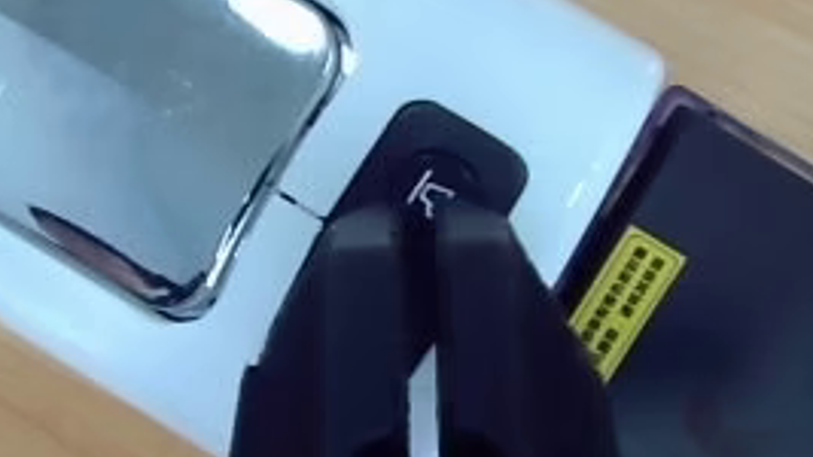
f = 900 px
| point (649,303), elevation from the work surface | 17 cm |
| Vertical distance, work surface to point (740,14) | 0 cm |
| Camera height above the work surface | 34 cm |
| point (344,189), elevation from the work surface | 22 cm |
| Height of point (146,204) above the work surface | 22 cm |
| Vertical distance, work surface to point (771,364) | 17 cm |
